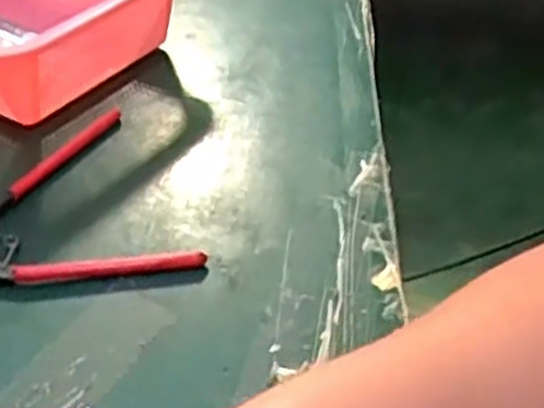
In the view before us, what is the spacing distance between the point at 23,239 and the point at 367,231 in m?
0.192

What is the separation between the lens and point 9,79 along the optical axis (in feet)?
1.673

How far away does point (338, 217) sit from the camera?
0.487 m

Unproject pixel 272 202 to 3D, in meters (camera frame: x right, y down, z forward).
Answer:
(0.000, -0.001, 0.494)

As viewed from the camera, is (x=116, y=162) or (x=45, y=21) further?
(x=45, y=21)

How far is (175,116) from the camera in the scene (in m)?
0.562

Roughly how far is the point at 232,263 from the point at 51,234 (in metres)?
0.107

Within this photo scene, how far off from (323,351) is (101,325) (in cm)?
11.0

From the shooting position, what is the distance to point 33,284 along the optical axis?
44.2 cm

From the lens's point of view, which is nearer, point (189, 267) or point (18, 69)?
point (189, 267)

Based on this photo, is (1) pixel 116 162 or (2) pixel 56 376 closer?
(2) pixel 56 376

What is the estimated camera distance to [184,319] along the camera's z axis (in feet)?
1.379

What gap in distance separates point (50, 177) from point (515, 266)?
11.49 inches

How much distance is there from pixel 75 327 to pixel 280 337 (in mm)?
101

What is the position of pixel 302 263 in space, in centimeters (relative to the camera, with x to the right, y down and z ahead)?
(1.6, 3.1, 45.5)

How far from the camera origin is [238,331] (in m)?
0.417

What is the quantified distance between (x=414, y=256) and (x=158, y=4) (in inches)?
38.69

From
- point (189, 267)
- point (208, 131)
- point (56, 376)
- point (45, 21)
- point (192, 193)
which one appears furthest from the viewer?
point (45, 21)

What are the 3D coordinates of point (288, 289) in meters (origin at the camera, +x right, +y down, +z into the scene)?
(0.009, 0.044, 0.436)

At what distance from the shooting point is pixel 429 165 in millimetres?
1714

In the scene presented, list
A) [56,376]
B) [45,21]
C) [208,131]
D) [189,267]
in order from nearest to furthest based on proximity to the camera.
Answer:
[56,376]
[189,267]
[208,131]
[45,21]

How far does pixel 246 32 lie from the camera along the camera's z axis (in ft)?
2.109

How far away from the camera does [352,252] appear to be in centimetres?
46.1
